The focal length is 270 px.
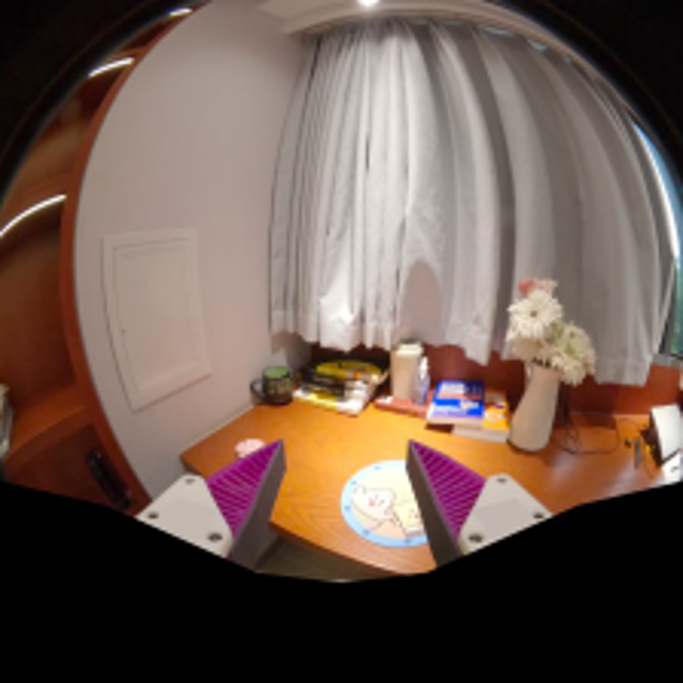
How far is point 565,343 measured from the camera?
1.240 feet

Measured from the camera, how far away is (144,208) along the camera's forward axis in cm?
36.7

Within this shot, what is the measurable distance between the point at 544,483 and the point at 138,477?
2.915 ft

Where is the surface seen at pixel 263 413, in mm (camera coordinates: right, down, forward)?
(-225, 208, 724)

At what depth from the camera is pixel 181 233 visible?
1.531ft

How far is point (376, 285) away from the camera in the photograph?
632 mm

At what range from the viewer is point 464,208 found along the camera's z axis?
60.2 centimetres

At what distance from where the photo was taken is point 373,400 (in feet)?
2.547

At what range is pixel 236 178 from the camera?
0.564m

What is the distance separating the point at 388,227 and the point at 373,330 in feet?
0.846

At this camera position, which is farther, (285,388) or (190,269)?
(285,388)

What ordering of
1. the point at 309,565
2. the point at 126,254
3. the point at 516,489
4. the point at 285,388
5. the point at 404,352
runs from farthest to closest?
1. the point at 309,565
2. the point at 285,388
3. the point at 404,352
4. the point at 126,254
5. the point at 516,489

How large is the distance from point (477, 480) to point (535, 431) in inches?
21.89

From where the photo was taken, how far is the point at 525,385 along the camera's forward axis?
659 millimetres

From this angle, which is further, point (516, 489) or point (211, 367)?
point (211, 367)

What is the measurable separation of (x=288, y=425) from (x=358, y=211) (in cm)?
56.6

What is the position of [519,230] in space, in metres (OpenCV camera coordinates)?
(0.421, -0.262, 0.485)

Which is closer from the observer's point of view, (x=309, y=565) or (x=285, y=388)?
(x=285, y=388)

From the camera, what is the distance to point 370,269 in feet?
2.040

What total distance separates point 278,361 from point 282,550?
2.896 feet

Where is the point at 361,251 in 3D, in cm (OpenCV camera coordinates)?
(4.5, -21.2, 61.0)

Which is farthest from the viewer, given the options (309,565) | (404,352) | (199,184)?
(309,565)

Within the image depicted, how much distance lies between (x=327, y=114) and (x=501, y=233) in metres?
0.595
